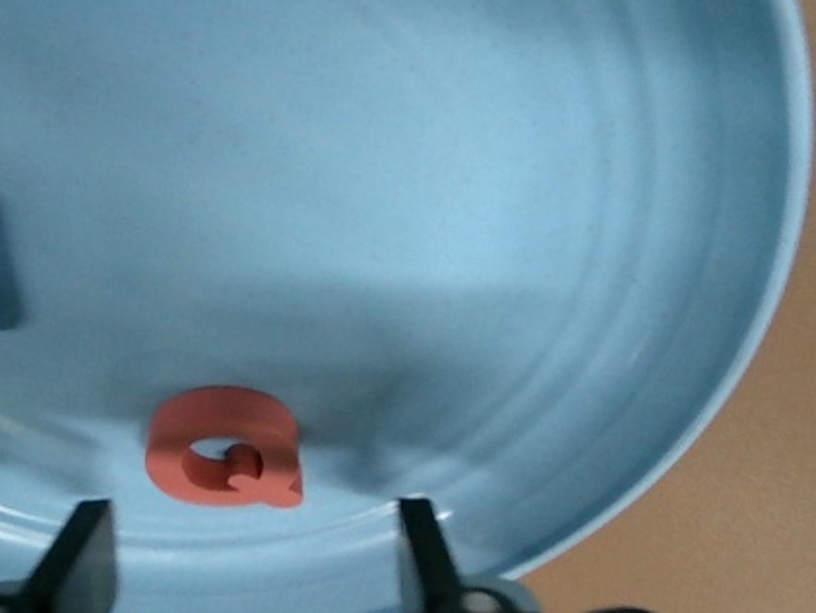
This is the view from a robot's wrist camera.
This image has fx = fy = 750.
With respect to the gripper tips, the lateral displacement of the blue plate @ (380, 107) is 0.9 inches right.
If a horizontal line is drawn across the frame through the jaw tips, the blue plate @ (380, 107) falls above it.
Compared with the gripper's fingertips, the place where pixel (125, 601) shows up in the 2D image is lower.
